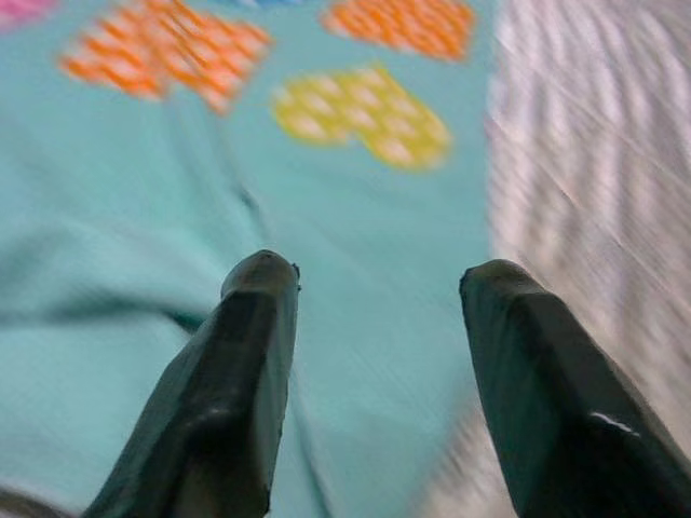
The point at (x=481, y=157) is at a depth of 12.6 inches.
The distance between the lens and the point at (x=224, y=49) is 14.0 inches.
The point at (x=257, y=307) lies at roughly 2.9 inches from the camera.
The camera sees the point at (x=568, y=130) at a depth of 14.4 inches.
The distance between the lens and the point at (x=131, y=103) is 11.6 inches.
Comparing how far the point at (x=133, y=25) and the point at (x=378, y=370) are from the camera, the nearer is the point at (x=378, y=370).
